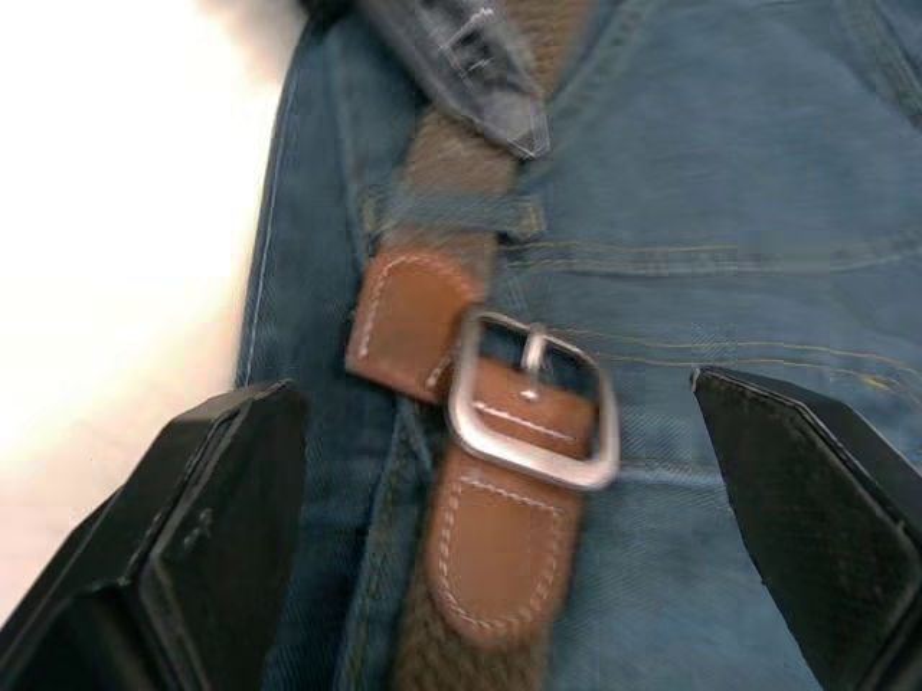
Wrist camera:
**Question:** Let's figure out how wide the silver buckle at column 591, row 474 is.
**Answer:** That'd be about 38 mm.

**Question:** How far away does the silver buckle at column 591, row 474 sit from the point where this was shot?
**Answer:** Depth: 118 mm.

